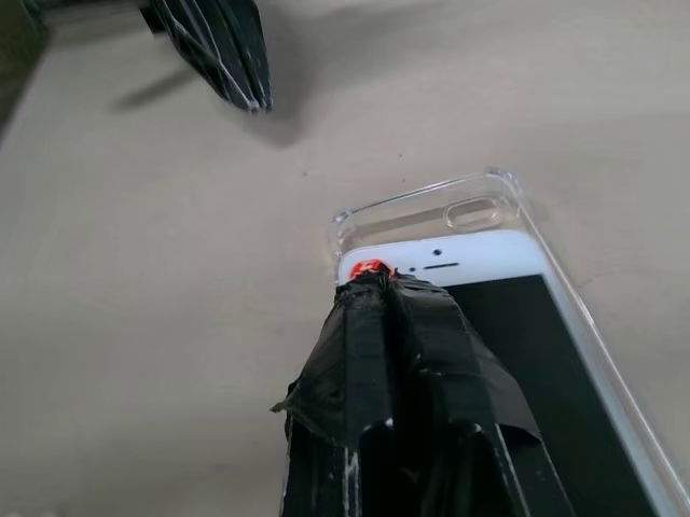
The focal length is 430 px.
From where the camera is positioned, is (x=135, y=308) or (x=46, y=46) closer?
(x=135, y=308)

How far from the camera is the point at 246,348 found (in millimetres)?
116

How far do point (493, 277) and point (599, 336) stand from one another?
0.029 m

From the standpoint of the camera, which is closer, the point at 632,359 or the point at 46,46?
the point at 632,359

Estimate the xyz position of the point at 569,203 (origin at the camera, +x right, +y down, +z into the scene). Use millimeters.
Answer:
(68, -16, 125)

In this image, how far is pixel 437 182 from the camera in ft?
0.450

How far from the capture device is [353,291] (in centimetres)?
8.8

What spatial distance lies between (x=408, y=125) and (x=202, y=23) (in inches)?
3.24

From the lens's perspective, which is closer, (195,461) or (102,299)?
(195,461)

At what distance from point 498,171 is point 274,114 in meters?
0.088

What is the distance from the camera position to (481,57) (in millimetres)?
168

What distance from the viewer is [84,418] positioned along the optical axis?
0.112m

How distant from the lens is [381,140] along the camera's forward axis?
15.1 cm

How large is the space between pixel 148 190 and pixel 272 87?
0.218 feet

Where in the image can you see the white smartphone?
(508, 324)

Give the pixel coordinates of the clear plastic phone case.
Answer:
(415,215)

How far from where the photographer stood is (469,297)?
0.361 feet

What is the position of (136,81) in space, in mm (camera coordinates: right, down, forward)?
(-95, -83, 197)

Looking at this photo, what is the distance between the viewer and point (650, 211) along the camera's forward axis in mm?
120
